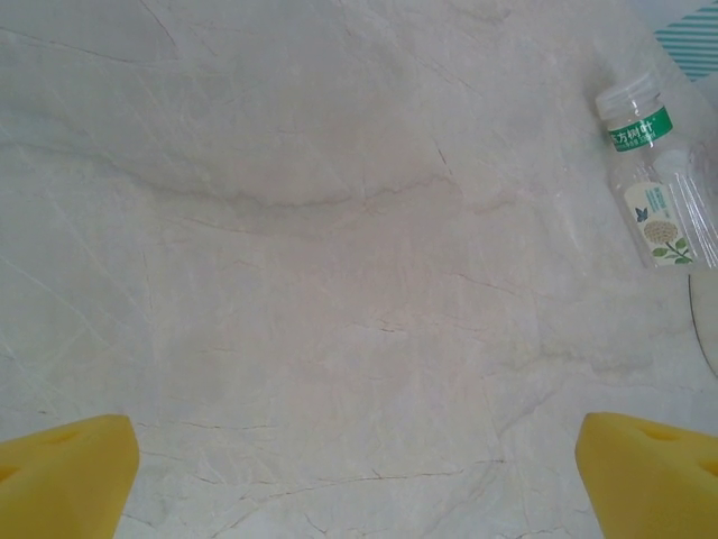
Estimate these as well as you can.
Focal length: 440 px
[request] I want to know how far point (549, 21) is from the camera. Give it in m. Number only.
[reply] 0.344
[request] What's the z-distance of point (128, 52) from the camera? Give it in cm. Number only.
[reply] 18.9
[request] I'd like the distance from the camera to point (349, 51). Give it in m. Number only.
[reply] 0.247
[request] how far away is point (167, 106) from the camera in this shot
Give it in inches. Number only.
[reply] 7.7
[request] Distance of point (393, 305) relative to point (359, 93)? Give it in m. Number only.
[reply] 0.122
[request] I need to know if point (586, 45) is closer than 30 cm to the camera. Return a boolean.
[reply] false
